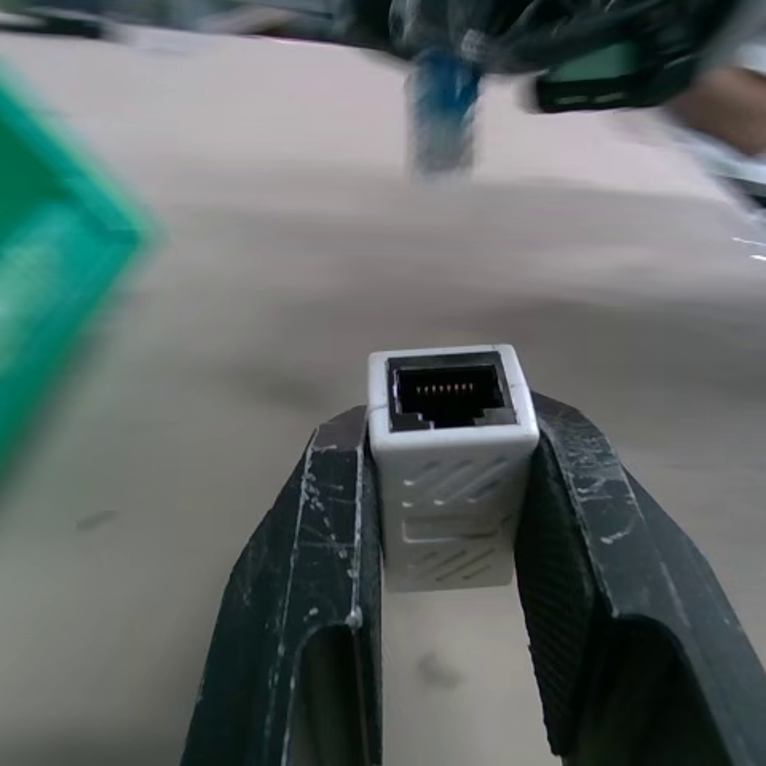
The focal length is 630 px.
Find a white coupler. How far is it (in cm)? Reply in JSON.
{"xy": [449, 454], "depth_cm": 7.9}
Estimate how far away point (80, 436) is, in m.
0.151
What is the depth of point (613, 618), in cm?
5.7
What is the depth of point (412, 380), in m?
0.088
